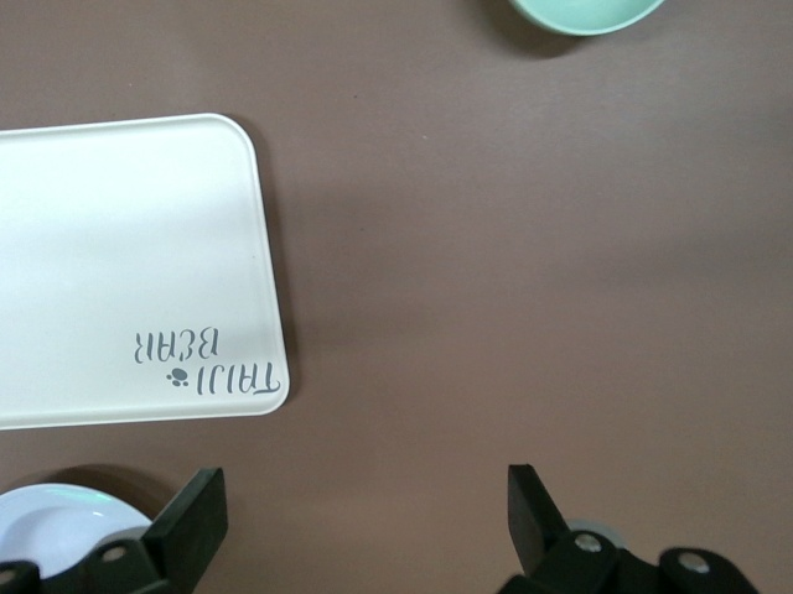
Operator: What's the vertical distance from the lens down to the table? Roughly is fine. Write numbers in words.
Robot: forty-one centimetres
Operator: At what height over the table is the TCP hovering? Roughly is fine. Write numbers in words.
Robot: twenty-seven centimetres
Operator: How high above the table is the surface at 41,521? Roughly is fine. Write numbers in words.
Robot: two centimetres
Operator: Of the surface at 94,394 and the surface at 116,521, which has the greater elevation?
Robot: the surface at 116,521
